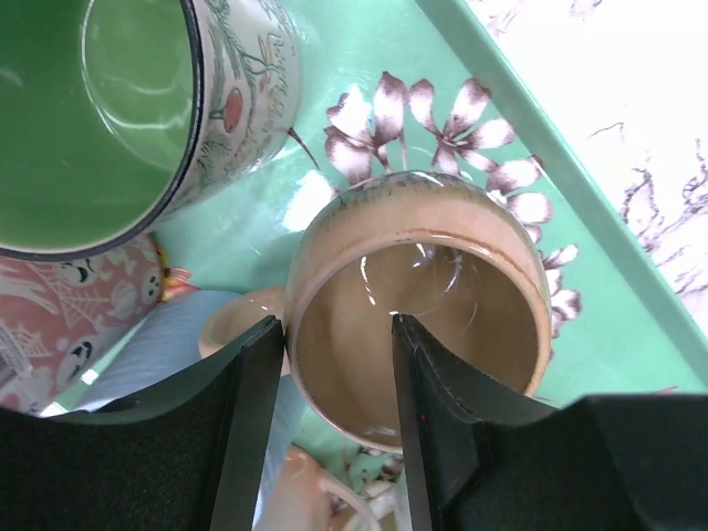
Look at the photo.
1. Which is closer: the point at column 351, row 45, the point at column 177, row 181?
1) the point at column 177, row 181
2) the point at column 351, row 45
1
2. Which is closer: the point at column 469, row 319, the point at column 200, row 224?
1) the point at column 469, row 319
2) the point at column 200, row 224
1
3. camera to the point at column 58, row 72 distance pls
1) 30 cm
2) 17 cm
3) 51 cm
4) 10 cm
2
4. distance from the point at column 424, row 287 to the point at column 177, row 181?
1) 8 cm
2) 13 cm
2
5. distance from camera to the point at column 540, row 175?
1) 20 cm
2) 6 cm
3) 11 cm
1
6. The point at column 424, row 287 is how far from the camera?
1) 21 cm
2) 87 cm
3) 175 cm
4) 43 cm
1
